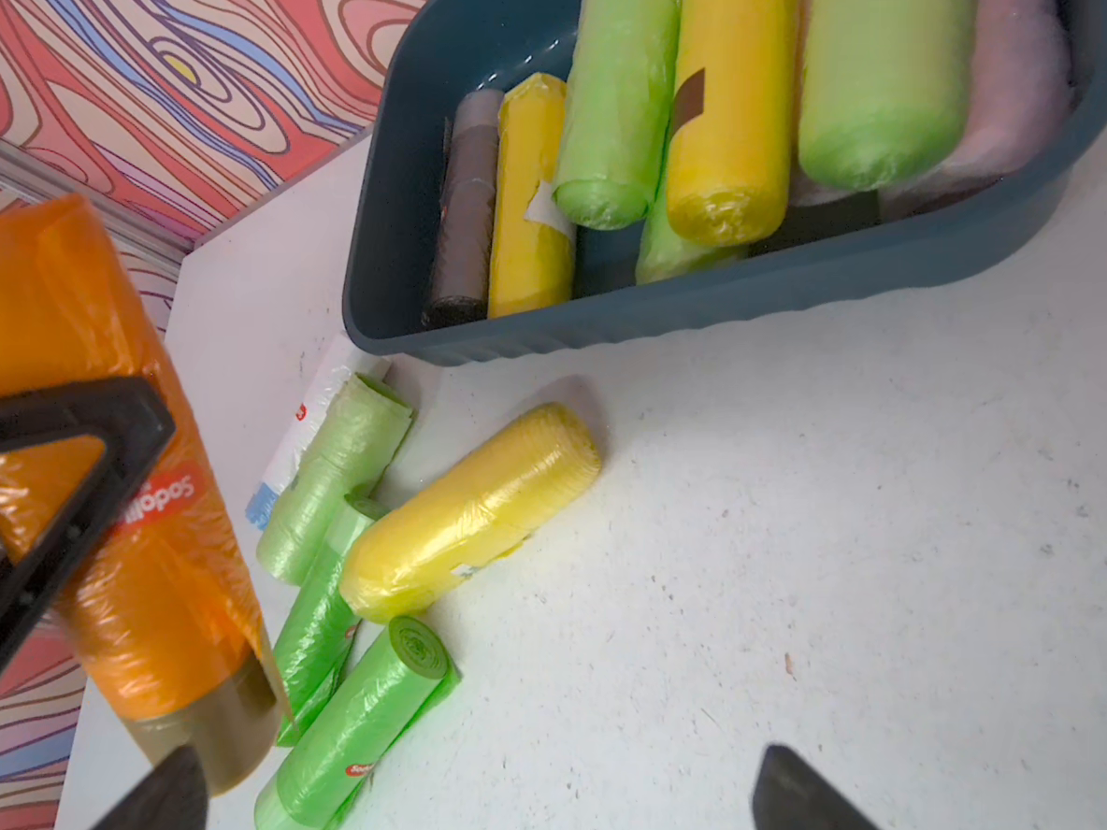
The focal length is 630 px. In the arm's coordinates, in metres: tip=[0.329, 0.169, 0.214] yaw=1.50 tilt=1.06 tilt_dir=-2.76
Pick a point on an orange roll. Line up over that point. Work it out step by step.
Orange roll: pixel (67, 320)
Spot straight below the gripper: (812, 759)
Offset right in the picture: about -0.077 m
Offset up in the picture: about 0.084 m
Picture right, in the arm's axes = (cos(yaw), sin(yaw)) = (cos(1.50), sin(1.50)) = (0.071, 0.997)
Picture up, in the arm's axes = (-sin(yaw), cos(yaw)) = (-0.997, 0.071)
Move = offset right * picture right + offset up * picture up = -0.077 * (0.071, 0.997) + 0.084 * (-0.997, 0.071) = (-0.089, -0.071) m
New position = tip + move = (0.329, 0.169) + (-0.089, -0.071) = (0.240, 0.098) m
Length of the move = sqrt((-0.089)^2 + (-0.071)^2) = 0.114 m
Lined up before moving (within 0.02 m)? 0.114 >= 0.02, so no
